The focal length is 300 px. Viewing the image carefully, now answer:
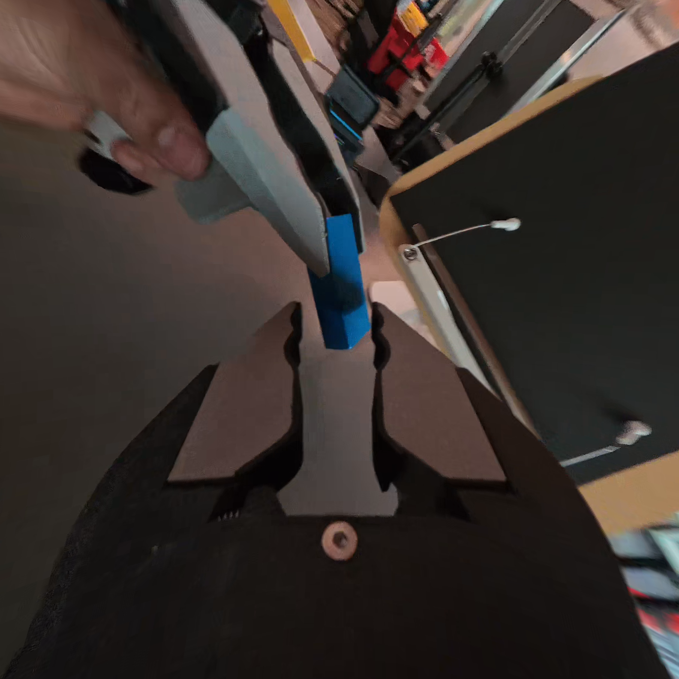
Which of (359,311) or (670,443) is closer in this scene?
(359,311)

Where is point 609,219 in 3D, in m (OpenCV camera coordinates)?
(0.219, -0.098, 0.244)

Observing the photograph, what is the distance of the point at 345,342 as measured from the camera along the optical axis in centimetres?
14.3

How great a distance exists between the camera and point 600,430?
23.9 cm

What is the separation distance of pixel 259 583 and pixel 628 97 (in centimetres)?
40.0

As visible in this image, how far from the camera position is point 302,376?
0.247 m

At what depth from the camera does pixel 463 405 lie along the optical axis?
0.267 feet

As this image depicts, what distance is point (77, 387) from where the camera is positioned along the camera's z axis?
0.152 meters

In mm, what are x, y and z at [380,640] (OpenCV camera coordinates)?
(5, 40, 41)

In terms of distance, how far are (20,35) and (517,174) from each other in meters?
0.310

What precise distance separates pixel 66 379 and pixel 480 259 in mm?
296

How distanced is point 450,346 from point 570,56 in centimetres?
65.6

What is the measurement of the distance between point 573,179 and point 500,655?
1.065ft

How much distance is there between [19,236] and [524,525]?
0.246m

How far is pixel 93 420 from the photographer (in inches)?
5.92

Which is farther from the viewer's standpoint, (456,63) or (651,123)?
(456,63)

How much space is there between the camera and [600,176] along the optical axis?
9.72 inches

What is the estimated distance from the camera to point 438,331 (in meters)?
0.260

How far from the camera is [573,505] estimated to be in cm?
6.0

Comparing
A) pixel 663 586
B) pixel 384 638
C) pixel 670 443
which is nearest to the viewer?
pixel 384 638

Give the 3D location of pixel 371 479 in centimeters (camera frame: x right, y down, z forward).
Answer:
(2.6, 11.4, 25.0)

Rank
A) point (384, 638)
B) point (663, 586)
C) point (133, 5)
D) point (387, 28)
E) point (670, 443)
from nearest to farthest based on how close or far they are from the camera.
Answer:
1. point (384, 638)
2. point (133, 5)
3. point (670, 443)
4. point (663, 586)
5. point (387, 28)

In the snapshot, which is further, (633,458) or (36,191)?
(633,458)
